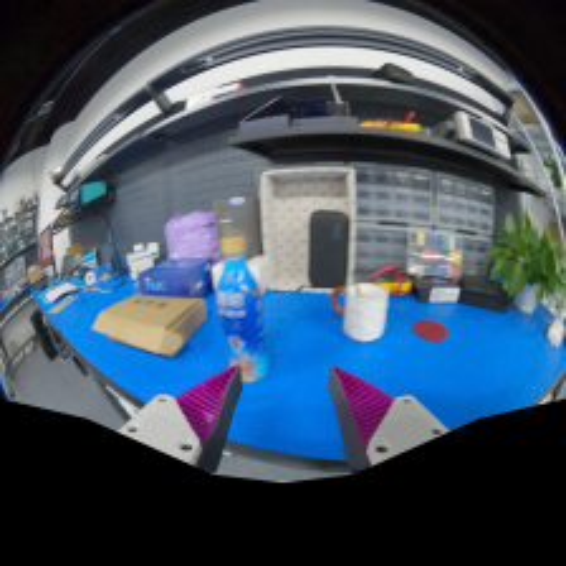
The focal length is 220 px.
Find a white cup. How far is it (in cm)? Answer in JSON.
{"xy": [367, 312], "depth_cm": 33.7}
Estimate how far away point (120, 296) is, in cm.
61.4
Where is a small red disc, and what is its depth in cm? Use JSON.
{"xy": [430, 329], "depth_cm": 35.5}
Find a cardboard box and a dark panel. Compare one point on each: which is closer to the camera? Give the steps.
Cardboard box: at (152, 324), depth ≈ 32.1 cm
Dark panel: at (314, 241), depth ≈ 56.2 cm
Comparison: 32.1 < 56.2
Answer: cardboard box
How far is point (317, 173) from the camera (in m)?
0.523
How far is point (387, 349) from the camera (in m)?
0.322
